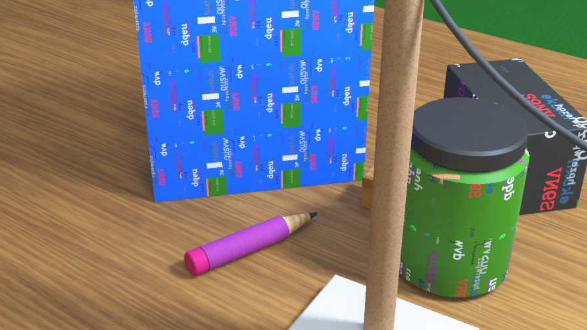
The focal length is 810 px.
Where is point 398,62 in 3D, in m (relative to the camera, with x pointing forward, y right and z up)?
(0.395, 0.051, 0.050)

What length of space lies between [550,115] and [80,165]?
15.31 inches

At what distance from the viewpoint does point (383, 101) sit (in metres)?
0.410

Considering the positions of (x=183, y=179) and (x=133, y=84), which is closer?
(x=183, y=179)

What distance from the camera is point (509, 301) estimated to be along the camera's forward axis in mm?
552

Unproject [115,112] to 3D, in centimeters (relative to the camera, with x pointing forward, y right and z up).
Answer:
(77.9, -17.1, 5.0)

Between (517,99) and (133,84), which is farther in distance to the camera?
(133,84)

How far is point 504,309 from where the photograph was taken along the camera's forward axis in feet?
1.792

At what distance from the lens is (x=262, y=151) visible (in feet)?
2.115

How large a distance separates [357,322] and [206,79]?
8.40 inches

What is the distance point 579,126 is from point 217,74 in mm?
273

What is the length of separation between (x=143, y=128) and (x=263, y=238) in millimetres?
219

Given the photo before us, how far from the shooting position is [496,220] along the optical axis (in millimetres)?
518

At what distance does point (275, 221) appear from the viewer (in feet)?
1.964

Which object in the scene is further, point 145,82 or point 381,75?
point 145,82

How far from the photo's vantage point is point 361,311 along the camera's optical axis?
1.713 feet

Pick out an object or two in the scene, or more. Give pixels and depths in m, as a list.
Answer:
- jar (463, 196): 0.505 m
- marker (243, 243): 0.582 m

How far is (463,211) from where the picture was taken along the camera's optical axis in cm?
51.1
